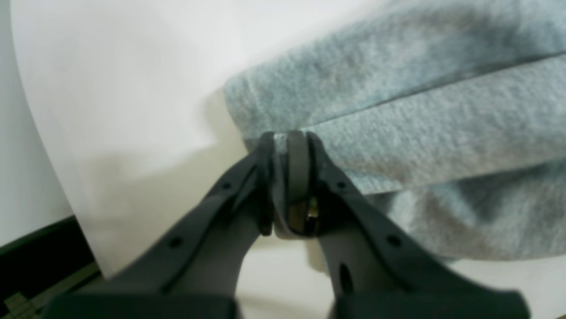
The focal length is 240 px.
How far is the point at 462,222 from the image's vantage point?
0.145 m

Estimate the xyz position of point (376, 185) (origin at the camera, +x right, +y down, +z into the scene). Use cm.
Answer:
(5.7, 1.5, 15.6)

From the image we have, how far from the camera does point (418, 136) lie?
0.135 metres

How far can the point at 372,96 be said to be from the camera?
0.489ft

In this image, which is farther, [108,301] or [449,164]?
[449,164]

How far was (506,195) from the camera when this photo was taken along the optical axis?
0.443 ft

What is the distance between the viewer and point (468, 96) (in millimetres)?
127

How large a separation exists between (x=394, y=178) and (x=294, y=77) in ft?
0.294

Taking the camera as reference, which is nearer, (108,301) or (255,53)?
(108,301)

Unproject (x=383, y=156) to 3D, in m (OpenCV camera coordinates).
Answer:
(0.057, -0.004, 0.144)

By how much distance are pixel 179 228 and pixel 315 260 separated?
15.4 cm

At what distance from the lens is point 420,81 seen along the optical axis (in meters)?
0.141

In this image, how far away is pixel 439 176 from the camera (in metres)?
0.139

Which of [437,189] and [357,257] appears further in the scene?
[437,189]

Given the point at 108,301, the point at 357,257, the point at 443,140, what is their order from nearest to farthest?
the point at 108,301 < the point at 357,257 < the point at 443,140

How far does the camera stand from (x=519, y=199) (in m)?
0.132

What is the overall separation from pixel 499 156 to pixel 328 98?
0.098 metres

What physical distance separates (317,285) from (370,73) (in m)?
0.168

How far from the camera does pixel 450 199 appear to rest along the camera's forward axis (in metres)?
0.146

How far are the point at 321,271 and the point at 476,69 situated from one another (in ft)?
0.565

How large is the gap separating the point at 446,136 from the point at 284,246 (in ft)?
0.478

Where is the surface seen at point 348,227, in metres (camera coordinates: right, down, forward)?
(0.019, 0.020, 0.075)

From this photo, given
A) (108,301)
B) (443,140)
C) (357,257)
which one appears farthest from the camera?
(443,140)
